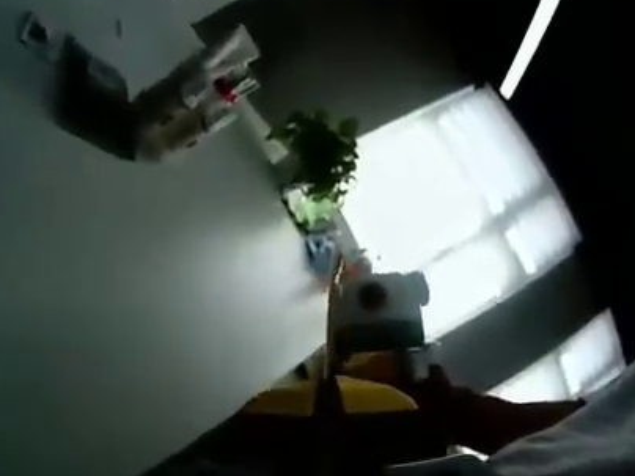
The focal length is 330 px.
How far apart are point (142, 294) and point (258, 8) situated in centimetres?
343.3

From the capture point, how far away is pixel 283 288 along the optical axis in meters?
0.672

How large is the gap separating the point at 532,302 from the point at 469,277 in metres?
0.617

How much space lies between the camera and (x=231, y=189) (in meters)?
0.657

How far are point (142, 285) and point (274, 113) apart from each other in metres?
2.794

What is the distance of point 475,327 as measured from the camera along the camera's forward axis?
2.360m

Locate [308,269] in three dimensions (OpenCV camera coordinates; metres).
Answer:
(-0.027, 0.097, 1.026)

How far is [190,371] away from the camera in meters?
0.271

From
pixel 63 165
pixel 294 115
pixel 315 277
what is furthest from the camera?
pixel 294 115

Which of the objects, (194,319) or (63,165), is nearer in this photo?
(63,165)

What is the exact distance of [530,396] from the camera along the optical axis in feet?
7.181

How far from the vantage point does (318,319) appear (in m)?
0.810

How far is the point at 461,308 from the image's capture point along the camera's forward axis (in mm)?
2422

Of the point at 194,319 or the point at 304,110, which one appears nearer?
the point at 194,319

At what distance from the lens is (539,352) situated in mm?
2229

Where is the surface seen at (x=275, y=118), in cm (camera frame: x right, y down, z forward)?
(-37.3, -105.1, 280.2)

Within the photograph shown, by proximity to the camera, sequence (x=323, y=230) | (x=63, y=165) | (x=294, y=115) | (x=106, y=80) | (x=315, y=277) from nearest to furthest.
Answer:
(x=63, y=165) < (x=106, y=80) < (x=315, y=277) < (x=294, y=115) < (x=323, y=230)

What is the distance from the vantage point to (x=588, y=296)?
2192 millimetres

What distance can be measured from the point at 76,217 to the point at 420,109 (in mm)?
2867

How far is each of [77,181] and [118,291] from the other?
4.02 inches

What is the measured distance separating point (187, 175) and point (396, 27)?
10.218 ft

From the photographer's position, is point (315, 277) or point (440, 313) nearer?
point (315, 277)

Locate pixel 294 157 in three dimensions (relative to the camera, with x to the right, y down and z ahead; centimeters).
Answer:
(-8.7, -30.3, 123.7)
